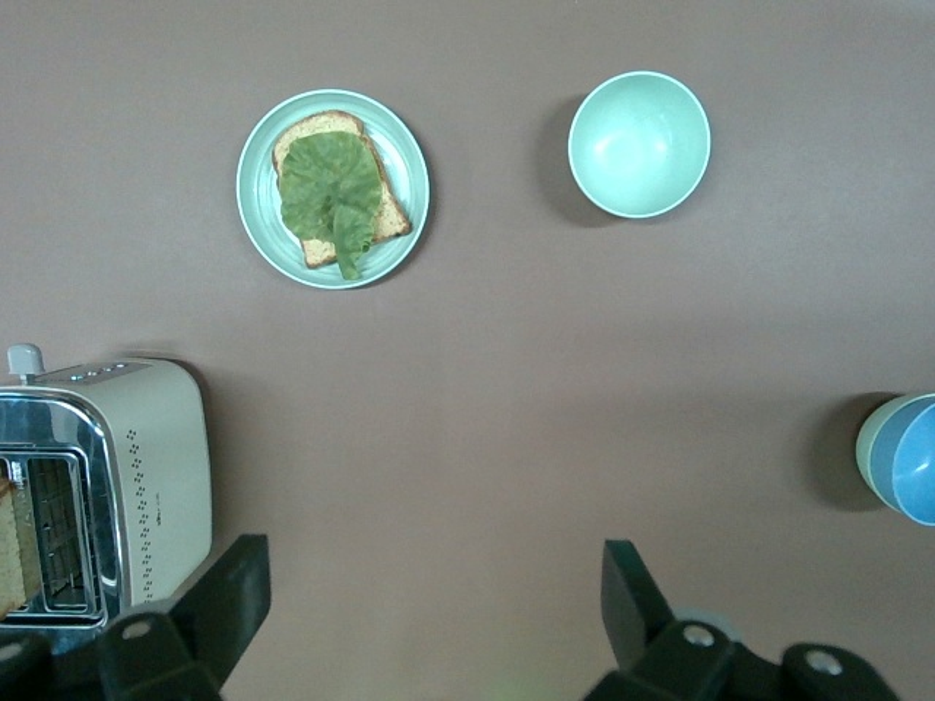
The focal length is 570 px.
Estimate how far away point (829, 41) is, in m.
0.57
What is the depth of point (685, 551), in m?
0.66
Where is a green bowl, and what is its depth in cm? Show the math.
Location: (640, 132)
Edges: (639, 72), (639, 216)
Size in the image = 216 - 72 = 144 px
Physical size ≈ 13.4 cm
Depth = focal length × physical size / size in the image = 570 × 13.4 / 144 = 53.0 cm
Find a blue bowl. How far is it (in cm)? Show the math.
Location: (900, 475)
Edges: (899, 409), (899, 511)
Size in the image = 511 - 409 = 102 px
Physical size ≈ 10.1 cm
Depth = focal length × physical size / size in the image = 570 × 10.1 / 102 = 56.4 cm
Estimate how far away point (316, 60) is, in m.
0.58
